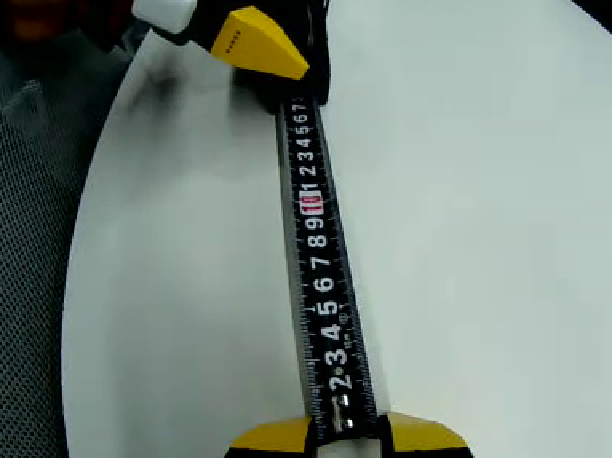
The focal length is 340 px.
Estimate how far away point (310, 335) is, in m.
0.124
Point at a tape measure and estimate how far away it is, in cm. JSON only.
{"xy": [328, 324], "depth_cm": 12.6}
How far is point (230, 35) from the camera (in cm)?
13.4
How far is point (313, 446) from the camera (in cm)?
9.6
